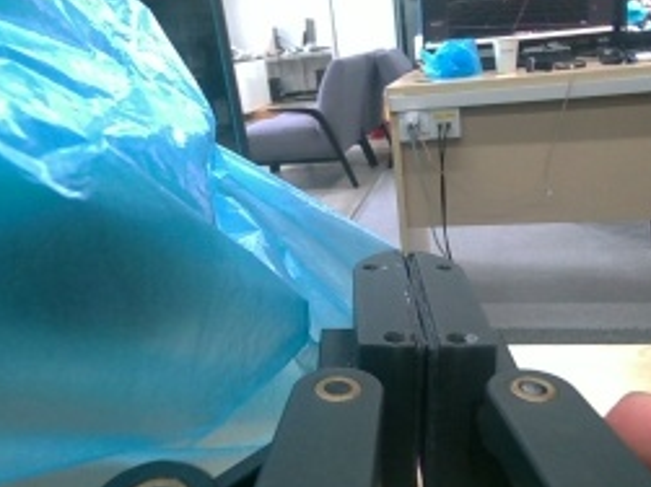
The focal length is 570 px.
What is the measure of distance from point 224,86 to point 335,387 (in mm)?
1962

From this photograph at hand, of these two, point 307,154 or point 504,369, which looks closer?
point 504,369

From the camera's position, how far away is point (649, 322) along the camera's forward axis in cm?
163.0

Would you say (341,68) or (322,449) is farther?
(341,68)

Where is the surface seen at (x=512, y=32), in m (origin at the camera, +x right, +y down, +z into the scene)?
(0.608, -0.686, 1.819)

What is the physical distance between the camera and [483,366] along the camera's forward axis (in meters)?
0.08

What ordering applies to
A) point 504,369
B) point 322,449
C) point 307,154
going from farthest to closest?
1. point 307,154
2. point 504,369
3. point 322,449

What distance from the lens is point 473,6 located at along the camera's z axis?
1811 mm

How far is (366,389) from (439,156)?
155.7 cm

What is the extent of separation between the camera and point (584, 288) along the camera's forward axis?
73.99 inches

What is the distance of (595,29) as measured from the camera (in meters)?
1.78

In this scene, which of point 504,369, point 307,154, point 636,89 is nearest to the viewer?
point 504,369

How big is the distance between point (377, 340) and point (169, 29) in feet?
5.62

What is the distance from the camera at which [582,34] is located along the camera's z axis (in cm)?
178.0

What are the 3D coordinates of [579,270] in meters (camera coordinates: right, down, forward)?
(0.931, 0.100, 2.009)

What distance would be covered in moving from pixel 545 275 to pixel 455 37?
35.06 inches

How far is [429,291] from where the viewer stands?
0.09 metres

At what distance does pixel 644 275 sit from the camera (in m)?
1.90

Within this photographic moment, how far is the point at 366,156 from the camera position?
12.975 ft

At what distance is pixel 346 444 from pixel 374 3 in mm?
5076

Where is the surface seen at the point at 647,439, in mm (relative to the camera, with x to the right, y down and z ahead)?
(39, 24, 66)

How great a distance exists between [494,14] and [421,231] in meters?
0.75
